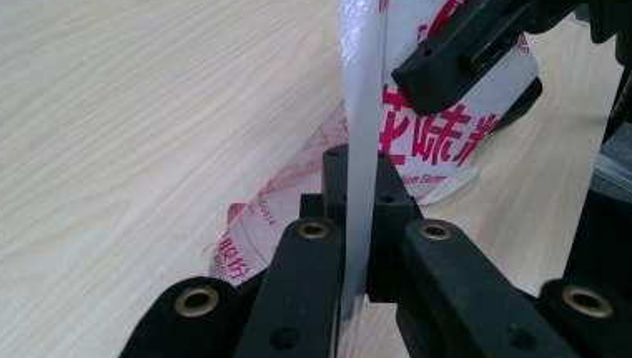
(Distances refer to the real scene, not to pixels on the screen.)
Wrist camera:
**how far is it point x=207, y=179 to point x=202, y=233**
39 mm

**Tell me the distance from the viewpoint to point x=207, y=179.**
234 mm

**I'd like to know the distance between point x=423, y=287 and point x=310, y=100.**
237 mm

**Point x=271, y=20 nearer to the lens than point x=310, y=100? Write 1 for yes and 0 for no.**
0

